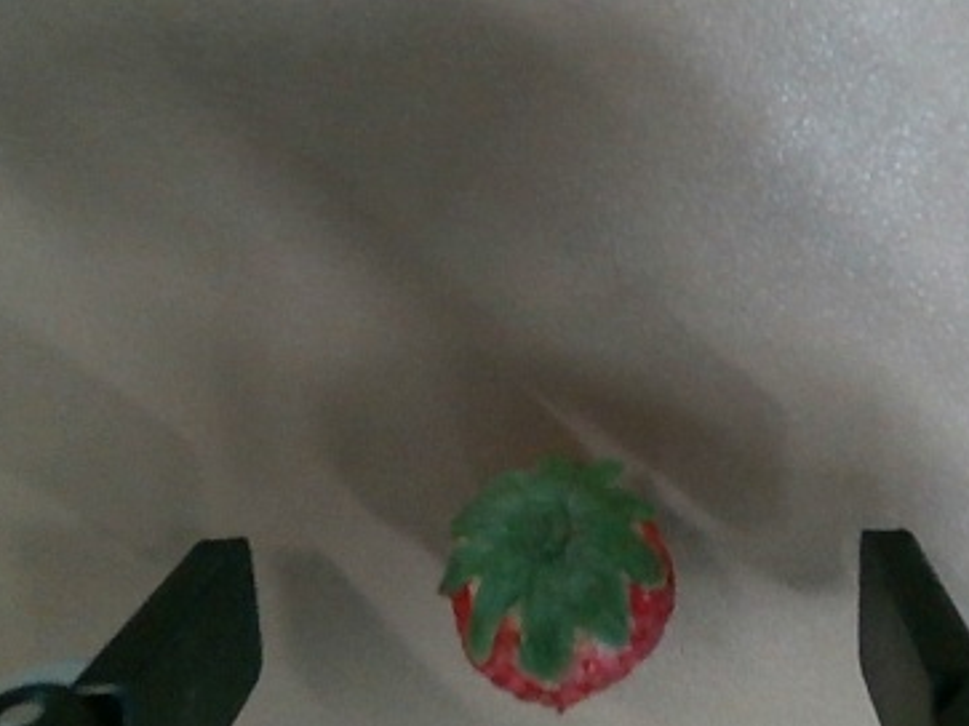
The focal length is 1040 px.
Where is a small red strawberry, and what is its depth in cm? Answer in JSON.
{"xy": [559, 577], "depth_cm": 12.2}
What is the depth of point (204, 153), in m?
0.14
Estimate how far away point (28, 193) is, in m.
0.14
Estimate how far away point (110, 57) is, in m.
0.14
